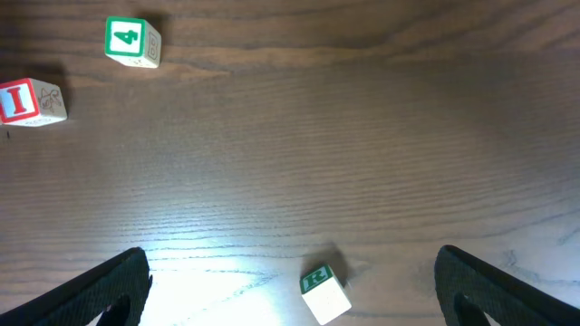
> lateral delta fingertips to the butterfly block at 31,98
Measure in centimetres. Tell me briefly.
Looks like 20 centimetres left.
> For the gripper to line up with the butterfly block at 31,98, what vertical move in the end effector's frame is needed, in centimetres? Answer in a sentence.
You need 2 centimetres up.
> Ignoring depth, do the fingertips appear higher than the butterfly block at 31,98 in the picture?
No.
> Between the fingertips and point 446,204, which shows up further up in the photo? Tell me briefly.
In the photo, point 446,204 appears further up.
